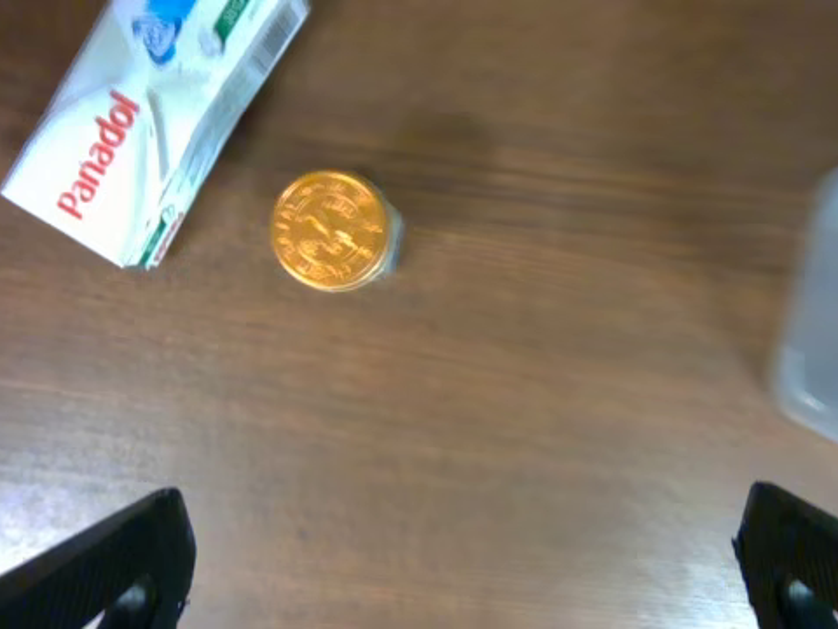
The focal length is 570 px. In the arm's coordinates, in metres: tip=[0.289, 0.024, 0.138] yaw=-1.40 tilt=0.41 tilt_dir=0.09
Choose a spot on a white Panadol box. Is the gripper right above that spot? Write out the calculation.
White Panadol box: pixel (177, 60)
Where the gripper would land: (457, 377)
Error right in the image ≈ -0.101 m
Error up in the image ≈ 0.118 m
Image right, in the arm's axes = (cos(yaw), sin(yaw)) = (cos(-1.40), sin(-1.40)) = (0.170, -0.985)
Image up, in the arm's axes = (-sin(yaw), cos(yaw)) = (0.985, 0.170)
Move = error right × image right + error up × image up = -0.101 × (0.170, -0.985) + 0.118 × (0.985, 0.170) = (0.099, 0.120) m
Goal = tip + move = (0.289, 0.024) + (0.099, 0.120) = (0.388, 0.144) m
Distance to move = √(0.099² + 0.120²) = 0.156 m
Lined up (within 0.02 m)? 0.156 ≥ 0.02, so no
